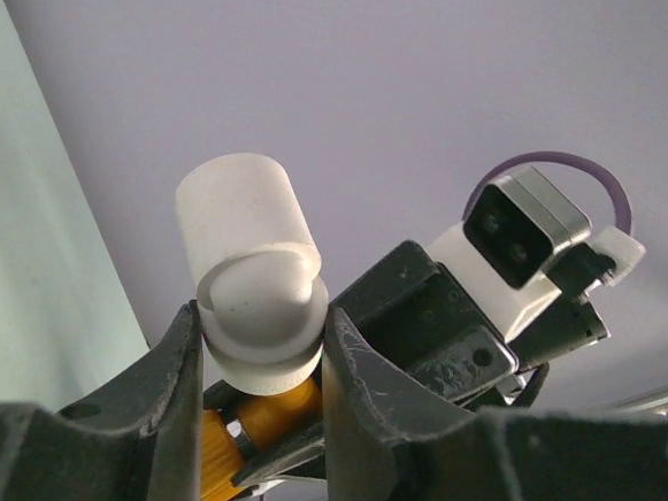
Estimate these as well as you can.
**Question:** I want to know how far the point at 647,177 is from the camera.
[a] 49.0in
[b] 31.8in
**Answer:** b

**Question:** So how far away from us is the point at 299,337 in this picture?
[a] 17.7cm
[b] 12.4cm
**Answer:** b

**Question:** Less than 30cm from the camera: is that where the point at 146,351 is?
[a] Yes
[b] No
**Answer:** b

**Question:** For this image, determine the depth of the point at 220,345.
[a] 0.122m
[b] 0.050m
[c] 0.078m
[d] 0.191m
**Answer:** a

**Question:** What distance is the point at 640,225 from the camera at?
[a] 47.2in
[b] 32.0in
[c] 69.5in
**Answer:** b

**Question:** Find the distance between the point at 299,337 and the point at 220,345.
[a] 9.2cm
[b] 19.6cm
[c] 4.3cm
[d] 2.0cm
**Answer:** d

